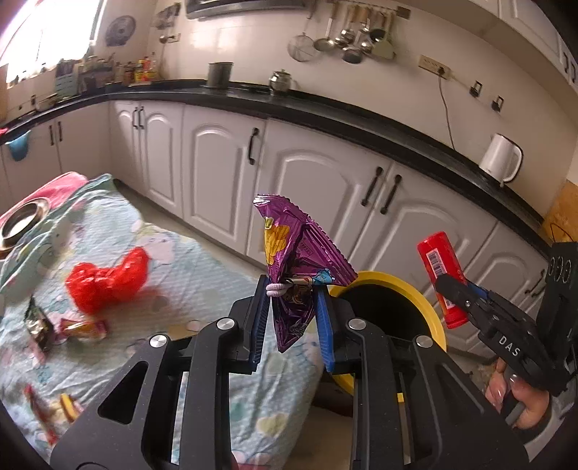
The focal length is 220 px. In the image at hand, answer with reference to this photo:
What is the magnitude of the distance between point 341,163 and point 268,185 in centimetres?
26.3

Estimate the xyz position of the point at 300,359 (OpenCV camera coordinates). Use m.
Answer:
(0.013, 0.149, 0.226)

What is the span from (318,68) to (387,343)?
1242 mm

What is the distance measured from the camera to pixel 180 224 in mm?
1139

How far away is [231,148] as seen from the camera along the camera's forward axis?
734mm

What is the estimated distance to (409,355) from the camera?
6.2 centimetres

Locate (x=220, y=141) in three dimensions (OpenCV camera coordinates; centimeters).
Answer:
(-24.6, -32.1, 73.7)

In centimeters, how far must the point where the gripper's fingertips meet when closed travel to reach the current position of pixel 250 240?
79.8

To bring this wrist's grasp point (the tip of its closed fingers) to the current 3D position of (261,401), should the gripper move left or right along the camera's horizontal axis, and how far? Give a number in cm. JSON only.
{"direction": "left", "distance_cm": 2.8}

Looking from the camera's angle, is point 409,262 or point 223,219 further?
point 223,219

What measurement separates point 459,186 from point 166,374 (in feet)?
2.161

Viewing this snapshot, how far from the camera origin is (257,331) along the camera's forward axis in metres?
0.078

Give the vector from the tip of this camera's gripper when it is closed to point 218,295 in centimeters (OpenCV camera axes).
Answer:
(-9.1, 5.0, 14.1)

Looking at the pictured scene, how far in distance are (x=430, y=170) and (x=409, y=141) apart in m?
0.193

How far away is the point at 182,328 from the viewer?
222 millimetres

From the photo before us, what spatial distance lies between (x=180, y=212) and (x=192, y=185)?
8.80 inches

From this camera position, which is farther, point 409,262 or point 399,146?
point 409,262

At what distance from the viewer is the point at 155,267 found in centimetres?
27.2

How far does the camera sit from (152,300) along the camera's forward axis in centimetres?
23.5

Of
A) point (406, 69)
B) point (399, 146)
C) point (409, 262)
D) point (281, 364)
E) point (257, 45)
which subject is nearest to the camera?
point (281, 364)

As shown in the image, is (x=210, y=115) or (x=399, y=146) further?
(x=210, y=115)

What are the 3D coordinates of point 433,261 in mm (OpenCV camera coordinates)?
(130, 28, 168)

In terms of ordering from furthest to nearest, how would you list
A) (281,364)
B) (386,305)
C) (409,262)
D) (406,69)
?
(406,69) > (409,262) > (386,305) > (281,364)

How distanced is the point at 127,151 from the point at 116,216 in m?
1.083

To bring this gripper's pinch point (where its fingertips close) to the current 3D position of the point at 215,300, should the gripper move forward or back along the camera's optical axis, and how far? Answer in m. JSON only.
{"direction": "forward", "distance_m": 0.133}

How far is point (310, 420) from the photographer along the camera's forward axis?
289mm

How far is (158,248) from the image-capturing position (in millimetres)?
297
